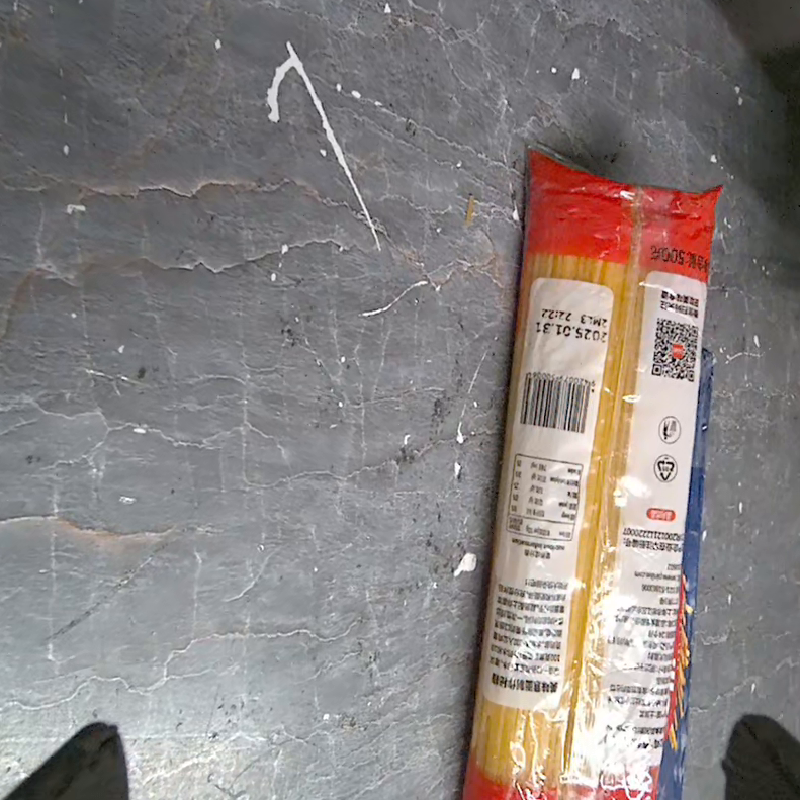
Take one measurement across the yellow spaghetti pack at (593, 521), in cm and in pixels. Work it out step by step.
Real size: about 8.0 cm
Endpoints: (498, 511), (684, 531)
Size in pixels = sqrt((684 - 498)^2 + (531 - 511)^2) = 187 px
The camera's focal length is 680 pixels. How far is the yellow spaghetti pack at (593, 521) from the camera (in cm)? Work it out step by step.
Distance from the camera = focal length * real size / size in pixels = 680 * 8.0 / 187 = 29.1 cm
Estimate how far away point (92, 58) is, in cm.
18.4
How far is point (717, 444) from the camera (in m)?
0.429
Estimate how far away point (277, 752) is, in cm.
22.9
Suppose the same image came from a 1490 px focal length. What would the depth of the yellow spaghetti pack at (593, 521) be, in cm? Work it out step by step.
Distance from the camera = focal length * real size / size in pixels = 1490 * 8.0 / 187 = 63.7 cm
